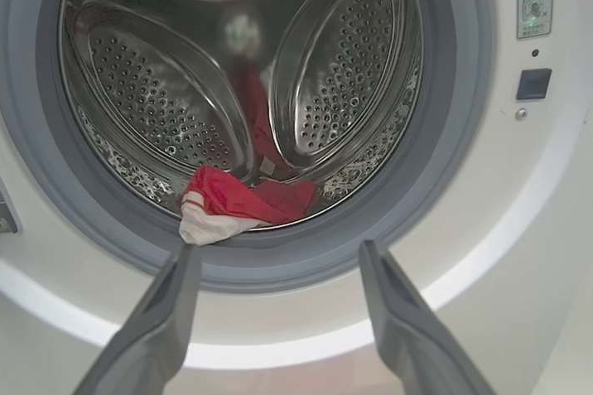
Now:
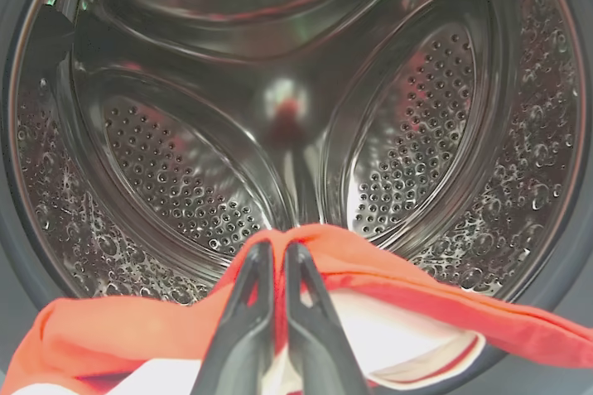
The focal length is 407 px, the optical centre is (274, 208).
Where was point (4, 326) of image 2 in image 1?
[75, 157]
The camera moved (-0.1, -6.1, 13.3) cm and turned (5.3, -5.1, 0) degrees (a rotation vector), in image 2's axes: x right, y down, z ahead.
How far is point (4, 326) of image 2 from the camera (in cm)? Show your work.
Same point in image 1: (75, 157)
Lens distortion: too large to triangulate
Depth ≈ 17.3 cm
